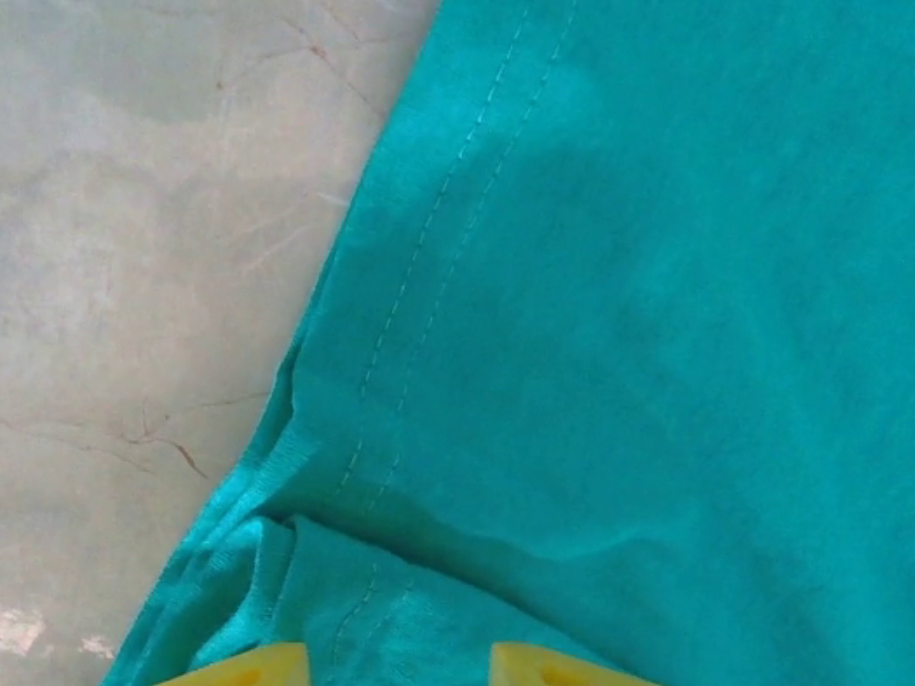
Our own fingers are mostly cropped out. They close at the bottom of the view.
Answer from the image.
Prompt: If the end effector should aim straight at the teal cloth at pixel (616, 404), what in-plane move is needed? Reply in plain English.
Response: 0.036 m right and 0.025 m up, roughly.

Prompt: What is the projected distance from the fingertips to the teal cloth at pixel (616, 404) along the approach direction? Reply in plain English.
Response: Approximately 0.034 m.

